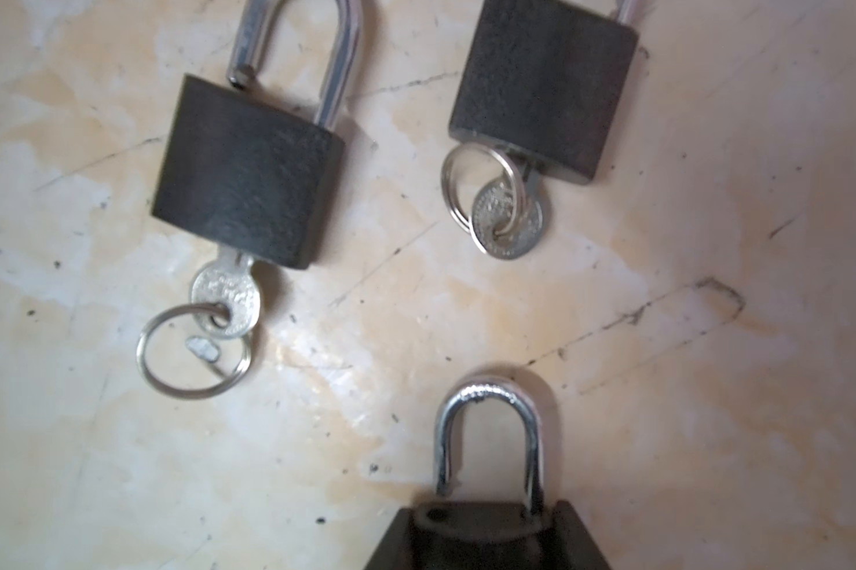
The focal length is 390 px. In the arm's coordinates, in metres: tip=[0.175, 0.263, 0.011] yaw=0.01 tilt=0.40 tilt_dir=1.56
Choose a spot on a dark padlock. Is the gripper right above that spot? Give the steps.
Dark padlock: pixel (250, 161)
Where the gripper would land: (475, 531)
Gap right in the picture ~ -0.044 m
Gap up in the picture ~ 0.079 m
Picture right, in the arm's axes = (cos(yaw), sin(yaw)) = (cos(0.01), sin(0.01)) = (1.000, 0.010)
Picture up, in the arm's axes = (-sin(yaw), cos(yaw)) = (-0.010, 1.000)
Move = gap right * picture right + gap up * picture up = -0.044 * (1.000, 0.010) + 0.079 * (-0.010, 1.000) = (-0.045, 0.079) m
Target = tip + move = (0.175, 0.263) + (-0.045, 0.079) = (0.130, 0.342) m
Distance to move = sqrt((-0.045)**2 + 0.079**2) = 0.091 m
Lined up (within 0.02 m)? 0.091 >= 0.02, so no
